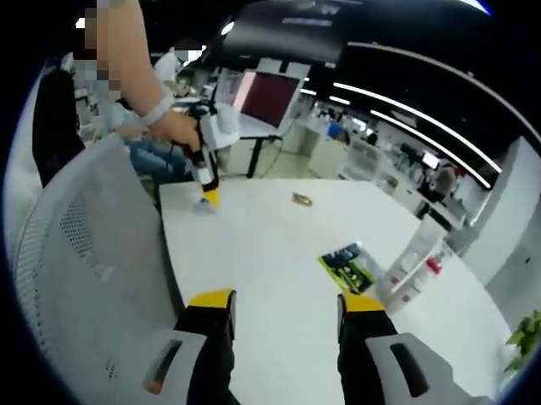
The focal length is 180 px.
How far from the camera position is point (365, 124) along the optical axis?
438.3cm

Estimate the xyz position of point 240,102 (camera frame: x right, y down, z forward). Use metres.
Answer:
(-0.142, -0.464, 0.738)

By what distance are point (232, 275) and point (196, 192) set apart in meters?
0.247

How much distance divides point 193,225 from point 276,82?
0.610 m

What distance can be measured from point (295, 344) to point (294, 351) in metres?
0.011

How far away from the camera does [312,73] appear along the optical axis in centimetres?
426.1

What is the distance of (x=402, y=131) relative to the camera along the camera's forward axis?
3.850 metres

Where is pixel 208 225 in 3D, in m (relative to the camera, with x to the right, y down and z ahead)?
(-0.125, 0.045, 0.348)

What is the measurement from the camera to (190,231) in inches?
12.48

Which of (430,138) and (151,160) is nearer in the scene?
(151,160)

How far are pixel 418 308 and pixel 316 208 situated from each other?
1.350 feet

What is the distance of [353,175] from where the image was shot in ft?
6.355

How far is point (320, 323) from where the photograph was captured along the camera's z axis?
225mm

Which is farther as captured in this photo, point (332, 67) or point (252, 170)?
point (252, 170)

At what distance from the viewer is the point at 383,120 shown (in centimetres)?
416.9

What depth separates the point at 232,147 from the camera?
1946mm

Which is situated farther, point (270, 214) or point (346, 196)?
point (346, 196)

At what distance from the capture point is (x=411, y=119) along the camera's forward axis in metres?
3.400

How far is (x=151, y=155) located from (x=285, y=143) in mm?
2836

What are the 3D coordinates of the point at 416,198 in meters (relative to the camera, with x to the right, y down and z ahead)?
(1.834, -0.071, 1.749)

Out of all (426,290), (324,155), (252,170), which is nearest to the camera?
(426,290)

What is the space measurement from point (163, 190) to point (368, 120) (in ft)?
18.045

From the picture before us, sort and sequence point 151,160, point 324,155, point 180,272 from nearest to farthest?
point 180,272
point 151,160
point 324,155
